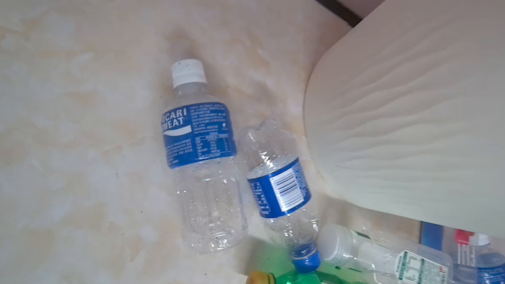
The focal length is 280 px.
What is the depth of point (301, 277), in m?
0.283
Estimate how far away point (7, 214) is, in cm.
23.3
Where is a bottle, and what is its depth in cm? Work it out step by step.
Location: (195, 120)
Opposite edges: (167, 161), (236, 149)
Apparent span = sqrt((236 - 167)^2 + (161 - 149)^2) = 70 px
Real span ≈ 6.1 cm
Depth = focal length * real span / apparent span = 280 * 6.1 / 70 = 24.4 cm
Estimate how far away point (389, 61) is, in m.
0.217
